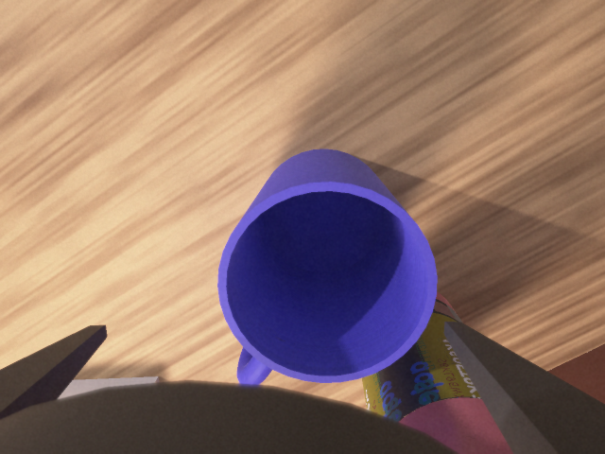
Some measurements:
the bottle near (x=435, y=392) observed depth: 0.157 metres
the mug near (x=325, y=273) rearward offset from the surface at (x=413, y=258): 0.082 metres
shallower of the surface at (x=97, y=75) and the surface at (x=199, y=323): The surface at (x=97, y=75)
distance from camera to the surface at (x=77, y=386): 0.269 metres
